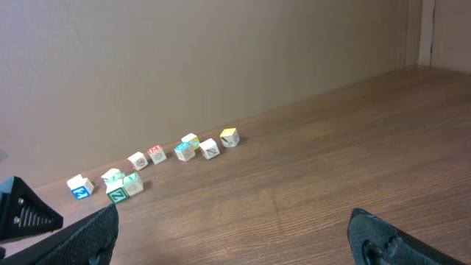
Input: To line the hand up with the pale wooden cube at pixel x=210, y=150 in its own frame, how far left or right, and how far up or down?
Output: left by 0.051 m, down by 0.174 m
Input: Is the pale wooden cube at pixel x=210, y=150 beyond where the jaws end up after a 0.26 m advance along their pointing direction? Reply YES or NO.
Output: YES
